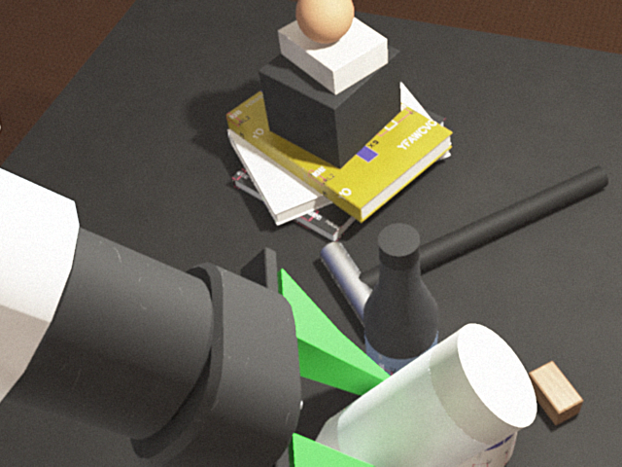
From where the picture was taken, the block at pixel (555, 393) is about 72.5 cm away.
From where the picture was taken, the box at pixel (328, 112) is about 82.1 cm away.
From where the picture was taken, the bottle at pixel (399, 304) is about 62.3 cm away.
From where the picture was taken, the point at (51, 210) is about 24.1 cm away.
From where the picture was taken, the point at (208, 115) is about 103.5 cm away.
From where the picture was taken, the point at (101, 411) is about 25.3 cm away.
Of the two, the point at (288, 168) and the point at (239, 335), the farther is the point at (288, 168).
The point at (273, 198) appears at a camera distance of 89.1 cm.
